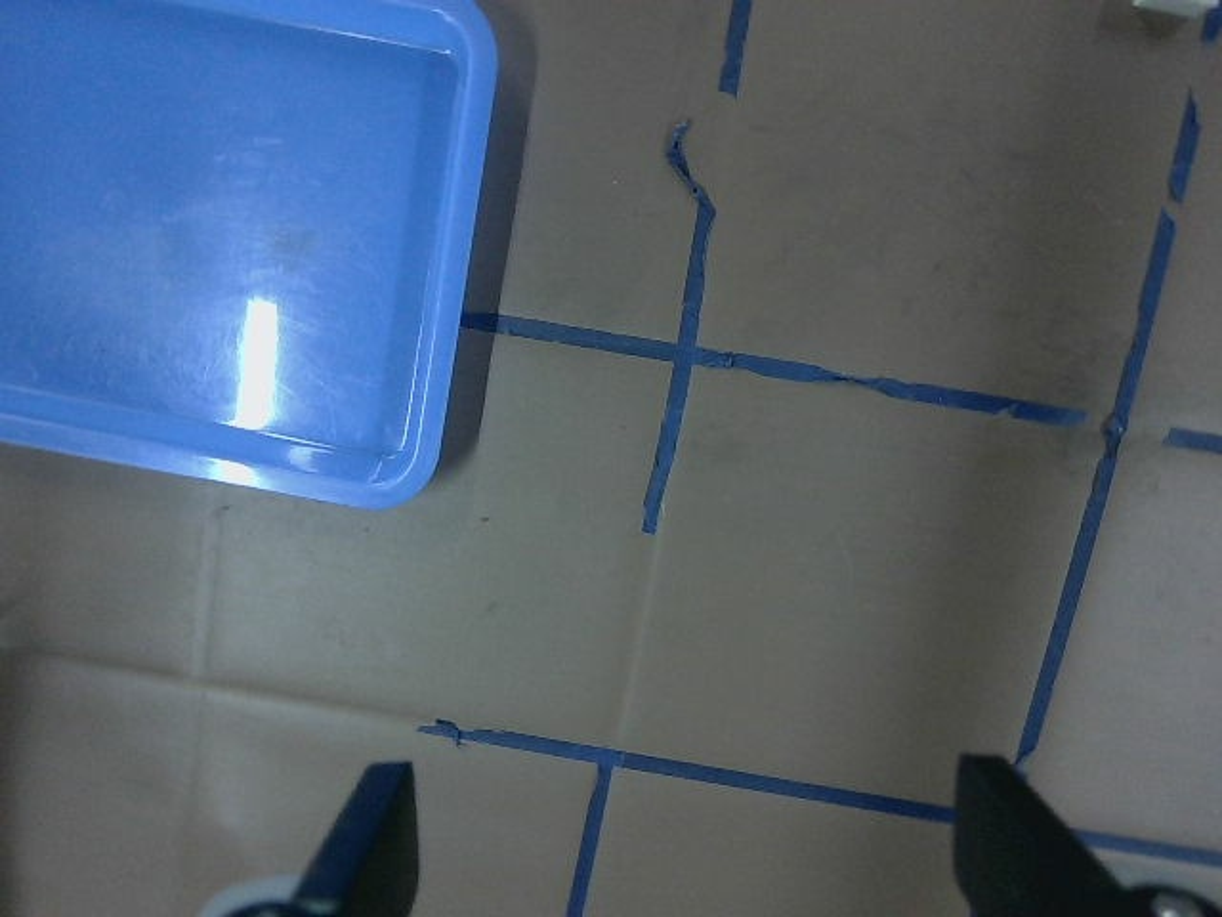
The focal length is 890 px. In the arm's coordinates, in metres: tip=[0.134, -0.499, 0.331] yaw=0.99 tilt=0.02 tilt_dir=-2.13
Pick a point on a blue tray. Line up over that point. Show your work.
Blue tray: at (239, 180)
Spot straight below the gripper: (653, 494)
Gap right in the picture ≈ -0.216 m
Gap up in the picture ≈ 0.175 m
Picture right, in the arm's axes = (cos(yaw), sin(yaw)) = (cos(0.99), sin(0.99)) = (0.549, 0.836)
Picture up, in the arm's axes = (-sin(yaw), cos(yaw)) = (-0.836, 0.549)
Move = gap right × picture right + gap up × picture up = -0.216 × (0.549, 0.836) + 0.175 × (-0.836, 0.549) = (-0.265, -0.085) m
New position = tip + move = (0.134, -0.499) + (-0.265, -0.085) = (-0.131, -0.584) m
Length of the move = √((-0.265)² + (-0.085)²) = 0.278 m
Lined up already (within 0.02 m)? 0.278 ≥ 0.02, so no
